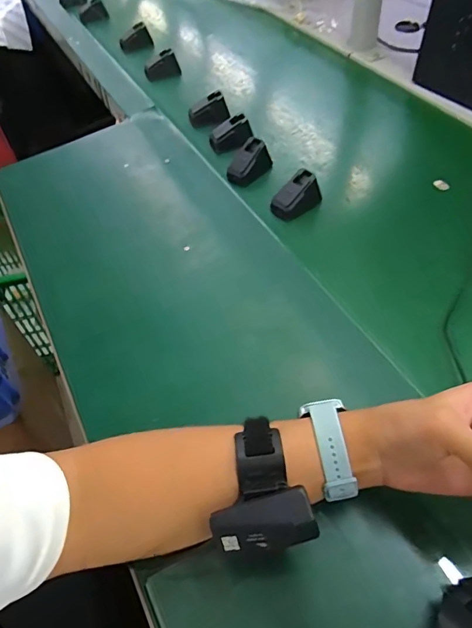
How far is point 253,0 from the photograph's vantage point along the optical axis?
3.490ft

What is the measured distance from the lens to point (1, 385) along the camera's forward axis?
0.765 meters

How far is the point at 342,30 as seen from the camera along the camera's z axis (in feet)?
3.009

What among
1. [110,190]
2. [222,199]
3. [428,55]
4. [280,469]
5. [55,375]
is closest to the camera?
[280,469]

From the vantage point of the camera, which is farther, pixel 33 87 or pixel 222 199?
pixel 33 87

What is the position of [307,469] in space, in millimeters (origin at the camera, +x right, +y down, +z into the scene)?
(52, 114, 330)

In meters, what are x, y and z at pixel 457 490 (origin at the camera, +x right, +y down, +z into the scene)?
(0.159, 0.127, 0.323)

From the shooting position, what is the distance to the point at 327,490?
13.20 inches

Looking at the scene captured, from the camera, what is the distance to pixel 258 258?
51.2cm

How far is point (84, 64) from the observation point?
0.980 meters

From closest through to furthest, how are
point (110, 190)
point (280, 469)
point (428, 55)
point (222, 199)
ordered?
point (280, 469), point (222, 199), point (110, 190), point (428, 55)

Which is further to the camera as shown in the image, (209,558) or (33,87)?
(33,87)

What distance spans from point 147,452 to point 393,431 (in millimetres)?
183

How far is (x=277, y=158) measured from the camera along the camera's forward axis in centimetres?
69.0

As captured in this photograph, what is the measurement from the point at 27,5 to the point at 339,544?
64.29 inches

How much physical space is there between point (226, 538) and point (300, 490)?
0.193ft

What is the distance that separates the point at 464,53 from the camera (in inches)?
31.74

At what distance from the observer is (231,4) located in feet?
3.568

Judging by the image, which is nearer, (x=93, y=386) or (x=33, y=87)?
(x=93, y=386)

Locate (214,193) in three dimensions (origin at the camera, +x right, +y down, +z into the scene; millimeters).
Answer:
(-29, -162, 607)

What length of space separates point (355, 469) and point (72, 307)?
36.8cm

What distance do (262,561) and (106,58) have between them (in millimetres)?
980

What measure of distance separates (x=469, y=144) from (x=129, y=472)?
81.3 centimetres
